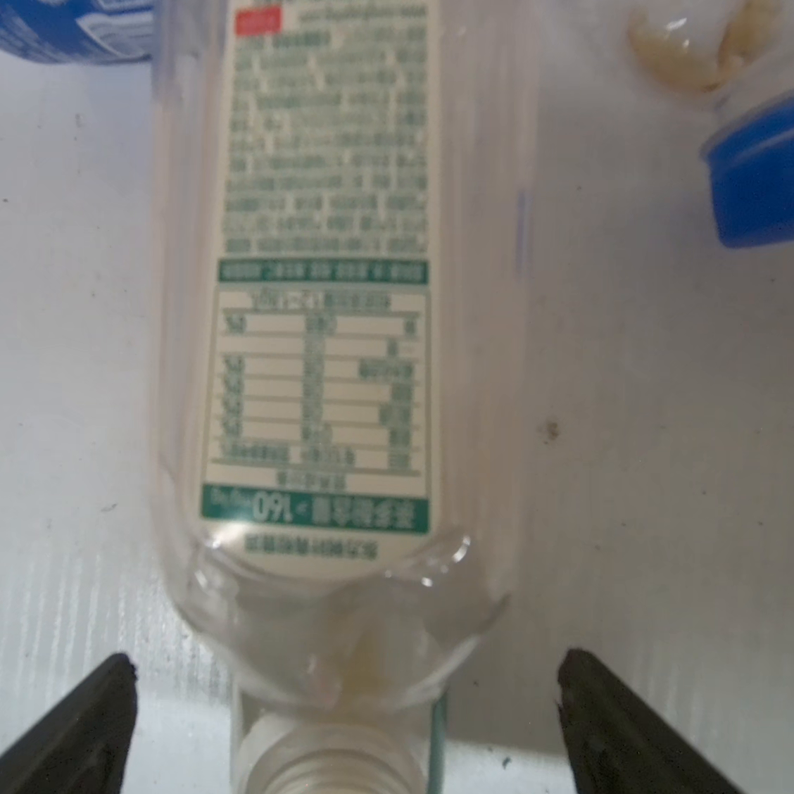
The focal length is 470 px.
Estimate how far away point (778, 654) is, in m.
0.110
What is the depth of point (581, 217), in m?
0.115
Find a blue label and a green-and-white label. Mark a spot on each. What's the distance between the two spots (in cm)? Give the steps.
Blue label: at (43, 30), depth ~ 10.4 cm
Green-and-white label: at (320, 452), depth ~ 6.7 cm
Gap in the image plane ~ 10.5 cm
Depth gap = 10.4 - 6.7 = 3.7 cm
Straight-line distance = sqrt(gap in the image plane**2 + depth gap**2) = sqrt(10.5**2 + 3.7**2) = 11.1 cm
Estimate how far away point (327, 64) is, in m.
0.068
